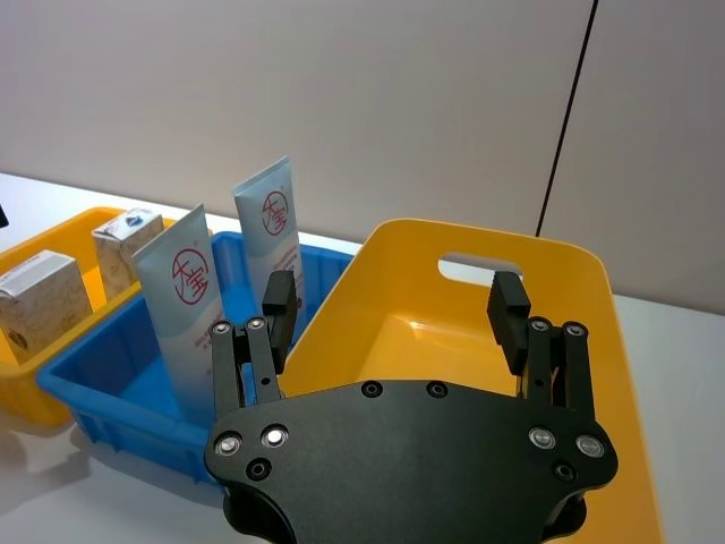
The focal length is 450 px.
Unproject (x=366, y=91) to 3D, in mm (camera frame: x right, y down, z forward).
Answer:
(2, -204, 504)

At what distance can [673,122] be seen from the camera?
0.41 metres

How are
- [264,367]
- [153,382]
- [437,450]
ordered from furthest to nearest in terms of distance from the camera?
[153,382], [264,367], [437,450]

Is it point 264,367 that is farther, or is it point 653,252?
point 653,252

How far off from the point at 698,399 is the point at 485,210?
0.28 meters

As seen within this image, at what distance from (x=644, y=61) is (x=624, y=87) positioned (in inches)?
0.96

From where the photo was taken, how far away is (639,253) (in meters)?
0.48

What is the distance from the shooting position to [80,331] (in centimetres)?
37.7

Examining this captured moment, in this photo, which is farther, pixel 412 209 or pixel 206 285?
pixel 412 209

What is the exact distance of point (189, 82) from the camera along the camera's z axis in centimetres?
59.0

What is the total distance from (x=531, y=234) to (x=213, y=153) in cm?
44.1

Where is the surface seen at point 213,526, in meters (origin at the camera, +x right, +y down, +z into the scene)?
(-0.109, 0.185, 0.319)

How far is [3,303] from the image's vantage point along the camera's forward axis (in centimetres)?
36.4

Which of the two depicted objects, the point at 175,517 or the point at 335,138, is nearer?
the point at 175,517

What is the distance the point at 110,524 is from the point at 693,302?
0.60 metres

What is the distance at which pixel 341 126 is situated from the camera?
1.756 ft

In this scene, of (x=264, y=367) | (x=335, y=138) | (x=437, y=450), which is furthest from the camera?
(x=335, y=138)

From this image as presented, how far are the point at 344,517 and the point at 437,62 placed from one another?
45.9cm

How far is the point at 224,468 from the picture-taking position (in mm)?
108

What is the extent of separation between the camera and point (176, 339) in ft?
1.01

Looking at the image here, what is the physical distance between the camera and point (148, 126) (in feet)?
2.13

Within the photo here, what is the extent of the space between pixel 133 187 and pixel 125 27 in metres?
0.24

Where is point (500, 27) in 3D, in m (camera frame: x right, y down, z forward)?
(0.129, -0.233, 0.422)
